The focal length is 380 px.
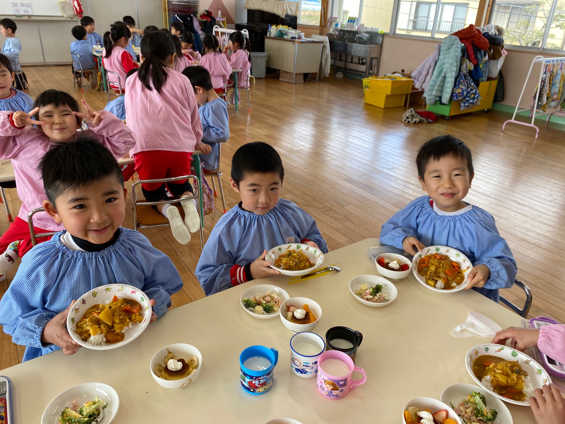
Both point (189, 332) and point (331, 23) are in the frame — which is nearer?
point (189, 332)

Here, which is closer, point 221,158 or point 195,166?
point 195,166

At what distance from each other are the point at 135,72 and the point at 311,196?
5.95 ft

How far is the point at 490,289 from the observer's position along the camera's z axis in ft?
4.61

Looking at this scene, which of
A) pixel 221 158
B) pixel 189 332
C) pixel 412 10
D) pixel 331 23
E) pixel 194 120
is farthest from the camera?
pixel 331 23

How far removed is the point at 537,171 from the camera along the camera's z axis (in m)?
4.36

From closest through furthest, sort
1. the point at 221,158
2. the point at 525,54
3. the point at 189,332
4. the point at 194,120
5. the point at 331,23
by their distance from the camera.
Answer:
1. the point at 189,332
2. the point at 194,120
3. the point at 221,158
4. the point at 525,54
5. the point at 331,23

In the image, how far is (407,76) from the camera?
704 cm

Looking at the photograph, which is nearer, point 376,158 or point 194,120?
point 194,120

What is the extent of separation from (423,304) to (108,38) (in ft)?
18.4

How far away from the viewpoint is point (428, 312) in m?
1.15

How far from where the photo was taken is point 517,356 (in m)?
0.98

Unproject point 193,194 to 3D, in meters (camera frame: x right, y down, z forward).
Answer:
(-0.59, -0.12, 2.54)

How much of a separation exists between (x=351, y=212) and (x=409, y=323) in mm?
2285

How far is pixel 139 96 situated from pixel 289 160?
2.28 metres

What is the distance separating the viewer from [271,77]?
9.09 metres

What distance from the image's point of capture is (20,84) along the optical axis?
20.6 feet

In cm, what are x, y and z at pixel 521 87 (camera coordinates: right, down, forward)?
(393, -205, 630)

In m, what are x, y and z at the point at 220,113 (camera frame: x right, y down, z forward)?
(-0.49, -0.78, 3.05)

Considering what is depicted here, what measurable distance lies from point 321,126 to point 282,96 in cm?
195

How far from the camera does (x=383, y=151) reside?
4844mm

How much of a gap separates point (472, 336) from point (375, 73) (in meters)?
8.31

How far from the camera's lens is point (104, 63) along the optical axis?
550 cm
